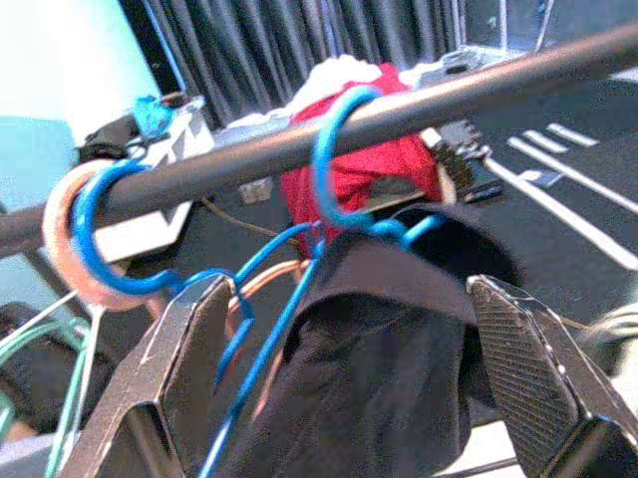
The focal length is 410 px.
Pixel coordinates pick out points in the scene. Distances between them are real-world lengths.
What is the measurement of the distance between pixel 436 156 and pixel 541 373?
3.220 feet

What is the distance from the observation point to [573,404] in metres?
0.068

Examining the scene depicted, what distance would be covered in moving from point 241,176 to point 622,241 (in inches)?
47.51

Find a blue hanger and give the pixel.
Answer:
(321, 167)

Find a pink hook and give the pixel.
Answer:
(58, 236)

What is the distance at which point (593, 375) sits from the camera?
0.071 metres

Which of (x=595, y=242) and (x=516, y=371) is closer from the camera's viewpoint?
(x=516, y=371)

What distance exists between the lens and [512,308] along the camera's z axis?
0.295ft

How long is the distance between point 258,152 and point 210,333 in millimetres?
91

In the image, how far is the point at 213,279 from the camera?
0.096 meters

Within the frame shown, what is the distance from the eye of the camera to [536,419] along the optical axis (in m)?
0.077

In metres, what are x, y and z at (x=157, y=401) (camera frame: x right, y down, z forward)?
(-0.027, 0.027, 0.067)

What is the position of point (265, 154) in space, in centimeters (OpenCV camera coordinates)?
(-2.2, -3.3, 16.2)

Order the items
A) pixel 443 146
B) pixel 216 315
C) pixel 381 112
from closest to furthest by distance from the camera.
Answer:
pixel 216 315 < pixel 381 112 < pixel 443 146

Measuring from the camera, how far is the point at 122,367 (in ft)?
0.241

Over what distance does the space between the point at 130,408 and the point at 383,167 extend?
39.71 inches

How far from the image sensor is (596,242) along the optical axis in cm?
107.2

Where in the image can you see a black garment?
(388, 368)

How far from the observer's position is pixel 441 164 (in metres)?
1.001
